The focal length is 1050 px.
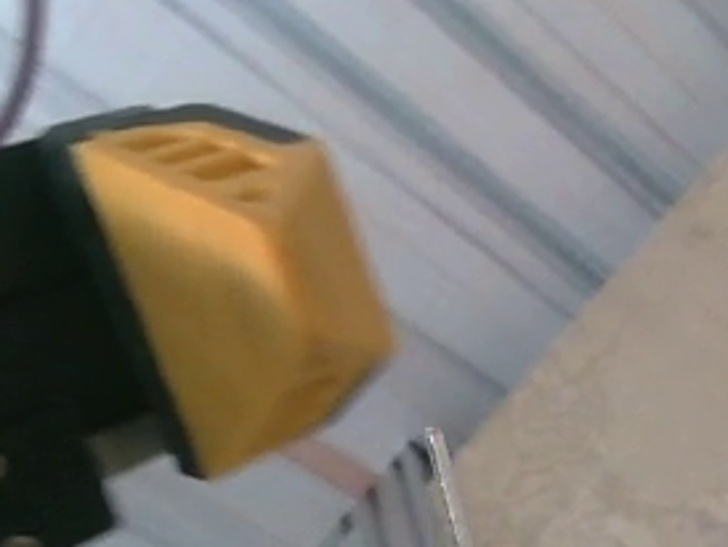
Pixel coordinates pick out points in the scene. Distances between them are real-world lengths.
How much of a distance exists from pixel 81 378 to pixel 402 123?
1.693ft

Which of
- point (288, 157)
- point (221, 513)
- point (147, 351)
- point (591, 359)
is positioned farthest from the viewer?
point (221, 513)

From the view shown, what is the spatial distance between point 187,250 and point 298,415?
28 millimetres

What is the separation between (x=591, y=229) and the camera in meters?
0.72

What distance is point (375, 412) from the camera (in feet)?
2.48

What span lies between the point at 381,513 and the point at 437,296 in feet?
0.52

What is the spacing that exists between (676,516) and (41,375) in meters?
0.37

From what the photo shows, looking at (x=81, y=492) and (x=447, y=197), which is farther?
(x=447, y=197)

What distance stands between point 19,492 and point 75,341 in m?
0.03

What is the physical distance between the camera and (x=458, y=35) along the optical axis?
67.1cm

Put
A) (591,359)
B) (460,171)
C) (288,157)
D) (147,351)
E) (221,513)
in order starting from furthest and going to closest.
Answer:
(221,513), (460,171), (591,359), (147,351), (288,157)

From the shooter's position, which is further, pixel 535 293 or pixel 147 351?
pixel 535 293

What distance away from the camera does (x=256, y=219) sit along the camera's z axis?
0.433 feet

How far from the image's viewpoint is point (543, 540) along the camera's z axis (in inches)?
22.03

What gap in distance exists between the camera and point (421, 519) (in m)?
0.69

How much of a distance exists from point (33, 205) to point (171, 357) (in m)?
0.04

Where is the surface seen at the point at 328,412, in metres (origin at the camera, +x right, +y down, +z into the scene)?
(-0.005, 0.021, 0.161)

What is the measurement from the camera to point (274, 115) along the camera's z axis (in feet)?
2.22

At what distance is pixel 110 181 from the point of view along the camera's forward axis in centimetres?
16.8

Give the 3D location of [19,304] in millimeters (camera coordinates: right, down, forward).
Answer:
(-57, 5, 185)

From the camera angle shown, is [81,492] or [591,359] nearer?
[81,492]

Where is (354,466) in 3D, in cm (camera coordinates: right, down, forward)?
(-0.6, 14.1, 76.8)

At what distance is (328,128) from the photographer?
0.68m
